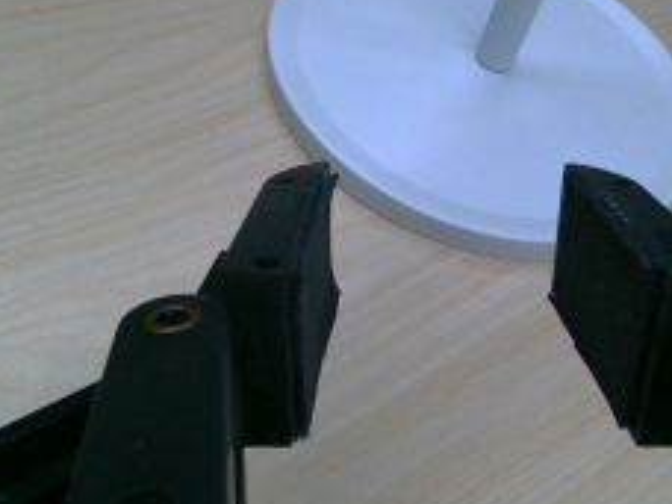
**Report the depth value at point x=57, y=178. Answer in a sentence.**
Point x=57, y=178 has a depth from the camera of 0.238 m.

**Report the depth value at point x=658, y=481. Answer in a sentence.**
Point x=658, y=481 has a depth from the camera of 0.205 m.

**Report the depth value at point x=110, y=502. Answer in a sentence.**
Point x=110, y=502 has a depth from the camera of 0.054 m.

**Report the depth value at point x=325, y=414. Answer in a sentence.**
Point x=325, y=414 has a depth from the camera of 0.204 m.

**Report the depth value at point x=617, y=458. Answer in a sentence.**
Point x=617, y=458 has a depth from the camera of 0.207 m.

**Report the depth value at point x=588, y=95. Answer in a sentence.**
Point x=588, y=95 has a depth from the camera of 0.290 m.

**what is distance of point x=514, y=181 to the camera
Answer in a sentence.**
Measured from the camera, point x=514, y=181 is 0.254 m away.

